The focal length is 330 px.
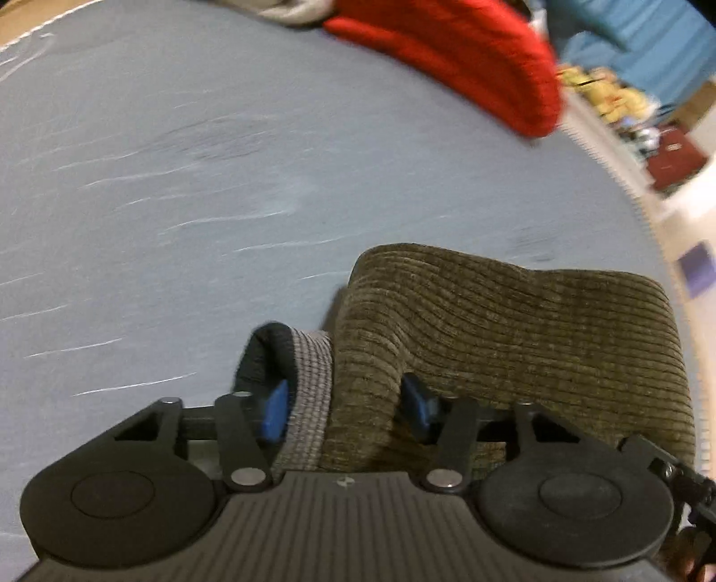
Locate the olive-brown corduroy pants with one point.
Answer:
[515,331]

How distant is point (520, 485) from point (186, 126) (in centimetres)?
39.1

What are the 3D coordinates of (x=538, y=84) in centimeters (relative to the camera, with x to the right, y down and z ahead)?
(40.4, -45.1, 50.8)

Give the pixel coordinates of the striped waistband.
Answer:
[311,390]

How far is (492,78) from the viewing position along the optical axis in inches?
21.70

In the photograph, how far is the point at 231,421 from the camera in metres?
0.08

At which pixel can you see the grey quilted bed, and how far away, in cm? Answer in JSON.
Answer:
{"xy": [224, 179], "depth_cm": 27.8}

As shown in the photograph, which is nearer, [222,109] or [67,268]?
[67,268]

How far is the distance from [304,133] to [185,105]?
151 millimetres

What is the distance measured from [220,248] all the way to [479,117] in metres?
0.65

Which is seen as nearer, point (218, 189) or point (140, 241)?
point (140, 241)

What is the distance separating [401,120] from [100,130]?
0.42m

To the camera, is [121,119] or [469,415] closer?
[469,415]

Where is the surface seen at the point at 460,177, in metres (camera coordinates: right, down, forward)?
(0.160, -0.170, 0.430)

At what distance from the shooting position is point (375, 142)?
0.39 metres

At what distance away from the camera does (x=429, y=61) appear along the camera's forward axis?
57.1 centimetres

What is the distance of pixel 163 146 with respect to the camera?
27.1 centimetres

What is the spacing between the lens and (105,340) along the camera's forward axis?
17.9 centimetres

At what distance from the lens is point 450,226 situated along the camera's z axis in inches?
14.30

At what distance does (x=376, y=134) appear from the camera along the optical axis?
0.40 meters
